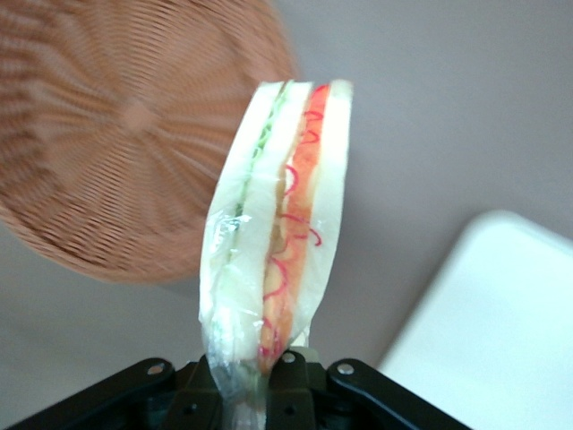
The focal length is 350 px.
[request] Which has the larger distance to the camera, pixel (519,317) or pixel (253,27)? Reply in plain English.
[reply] Pixel (519,317) sits farther back.
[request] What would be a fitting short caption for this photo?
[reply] Wrapped sandwich in a gripper
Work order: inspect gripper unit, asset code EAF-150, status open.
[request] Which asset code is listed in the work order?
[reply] EAF-150
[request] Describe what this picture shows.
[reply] A black gripper holds a sandwich in clear wrapping above a grey surface, with a round woven basket and a white object with a rounded corner nearby.
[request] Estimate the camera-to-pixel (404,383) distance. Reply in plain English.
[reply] The camera is 36.5 cm from pixel (404,383).
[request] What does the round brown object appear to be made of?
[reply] It appears to be made of woven wicker or rattan, or a look-alike.
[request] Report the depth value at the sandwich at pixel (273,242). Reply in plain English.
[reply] Its depth is about 12.5 cm.
